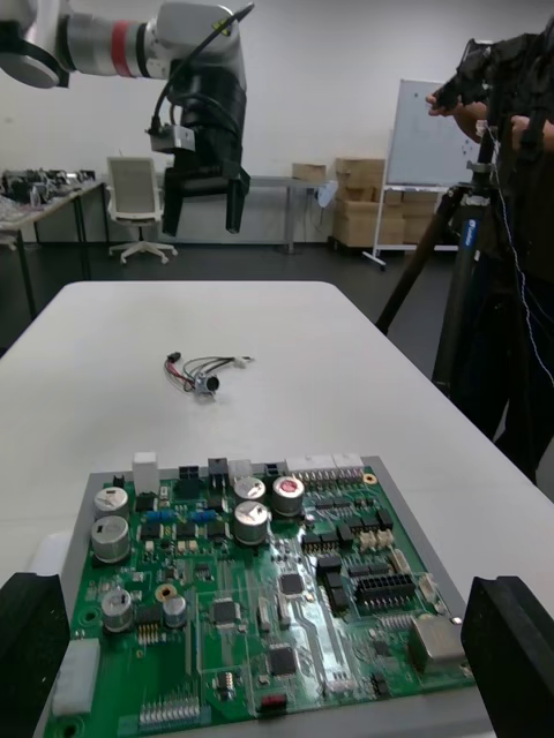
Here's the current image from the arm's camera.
Find the distance between the spot at pixel (331, 265) and the camera. Measure in m. Just the number.
4.67
Locate the harness with one point.
(202, 373)
Find the distance between the spot at pixel (365, 273) and the spot at pixel (384, 62). Measure in m. Just the number.
2.14
What depth would a depth sensor at the camera report for the board at (266, 587)? Measure in m. Just the number.
0.22
